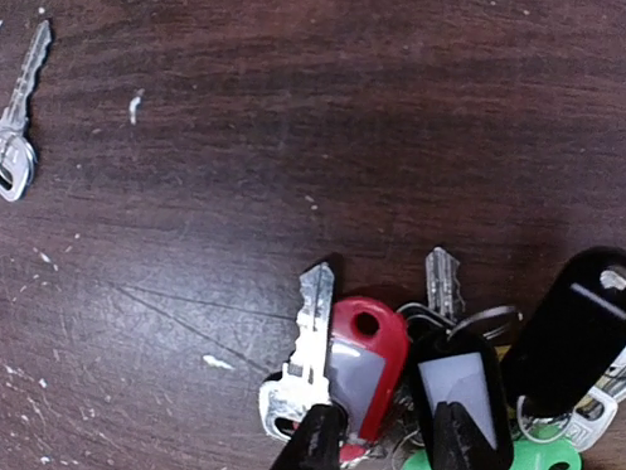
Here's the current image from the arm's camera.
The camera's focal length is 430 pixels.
Input: Which side of the red-tagged key near (368, 334), right or left in the camera view, faces away from the black-tagged key near (592, 310)?
Output: left
Input: In a photo editor, should I drag the red-tagged key near (368, 334) left or right to bring it horizontally closer to the black-tagged key near (592, 310)?
Output: right
